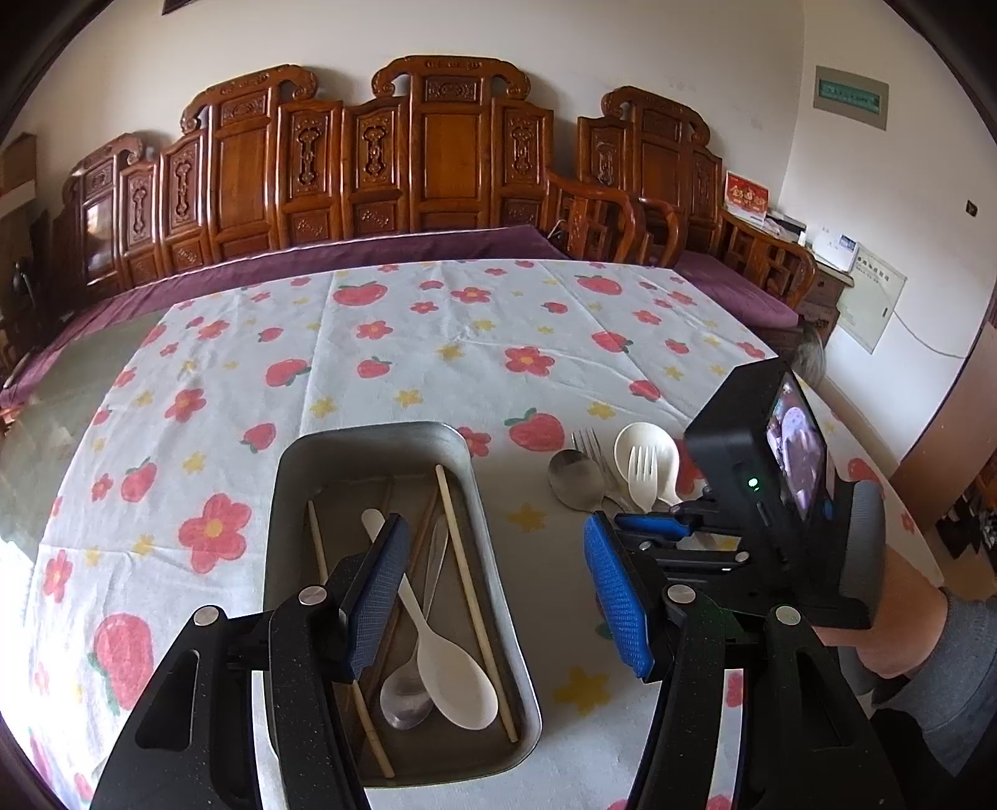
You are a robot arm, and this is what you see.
**Question:** In top-left-origin pixel coordinates, would checking whether the y of the white spoon at (455, 681) exceeds the y of the metal spoon at (576, 479) return true?
a) no
b) yes
**Answer:** b

**Question:** To crop the metal spoon at (576, 479) out of the photo while keeping the white spoon at (455, 681), which edge should you trim from: top or bottom?
a) bottom
b) top
**Answer:** b

**Question:** To touch the white plastic fork at (642, 473) and then the white spoon at (455, 681), should the gripper travel to the right or left?
a) left
b) right
**Answer:** a

**Question:** With one ping from a sonar on the camera, would it pick up the echo off the white spoon at (455, 681) before the one off the metal fork at (586, 442)?
a) no
b) yes
**Answer:** b

**Question:** Viewed in portrait after an anticlockwise quarter-turn, does the metal tray at (341, 471) lie toward the bottom or top?
a) top
b) bottom
**Answer:** b

**Question:** A shout from the camera bounces off each object. Which of the metal spoon at (576, 479) or the white spoon at (455, 681) sends its echo back quicker?
a) the metal spoon
b) the white spoon
**Answer:** b

